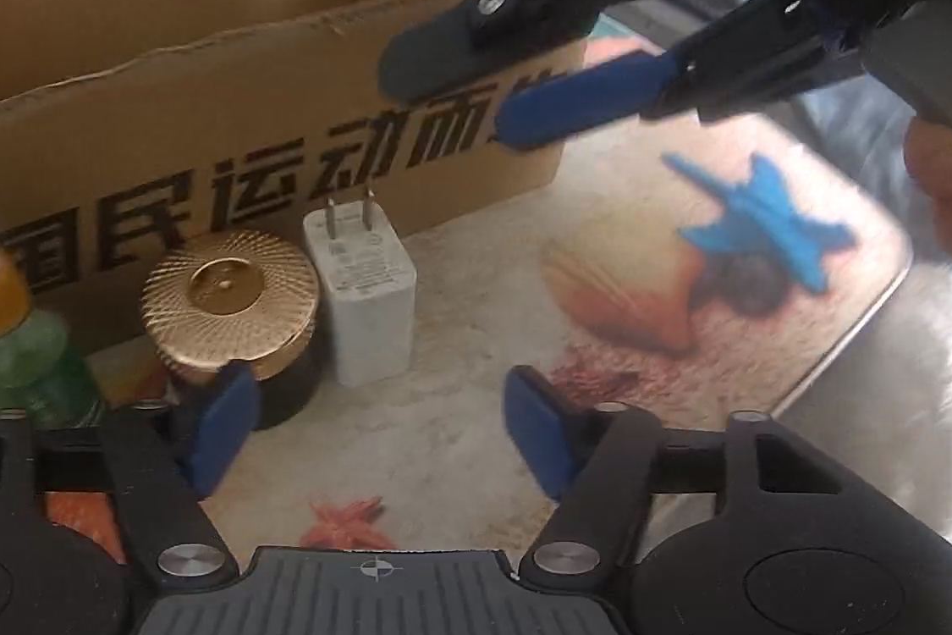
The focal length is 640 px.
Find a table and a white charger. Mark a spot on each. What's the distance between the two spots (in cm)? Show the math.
Table: at (674, 278), depth ~ 25.7 cm
White charger: at (368, 295), depth ~ 18.7 cm
Offset in the image plane ~ 13.2 cm
Depth offset = 25.7 - 18.7 = 7.0 cm
Total distance = sqrt(offset in the image plane**2 + depth offset**2) = sqrt(13.2**2 + 7.0**2) = 14.9 cm
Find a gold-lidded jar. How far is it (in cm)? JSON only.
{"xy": [233, 304], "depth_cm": 18.6}
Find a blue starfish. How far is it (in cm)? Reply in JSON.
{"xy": [767, 211], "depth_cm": 29.5}
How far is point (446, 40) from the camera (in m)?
0.141
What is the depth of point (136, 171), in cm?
18.1
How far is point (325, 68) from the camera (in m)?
0.193
